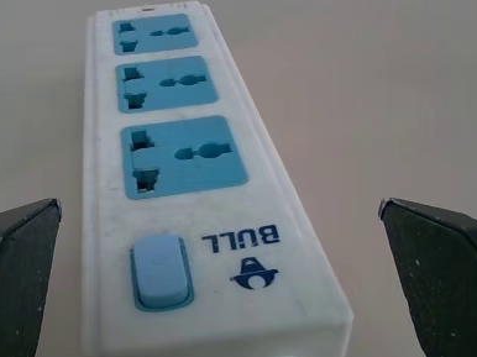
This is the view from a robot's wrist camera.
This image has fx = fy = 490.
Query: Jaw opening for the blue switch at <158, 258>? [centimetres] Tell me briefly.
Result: Best guess: 1.1 centimeters.
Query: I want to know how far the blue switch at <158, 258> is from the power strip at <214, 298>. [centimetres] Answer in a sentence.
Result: That's roughly 1.4 centimeters.
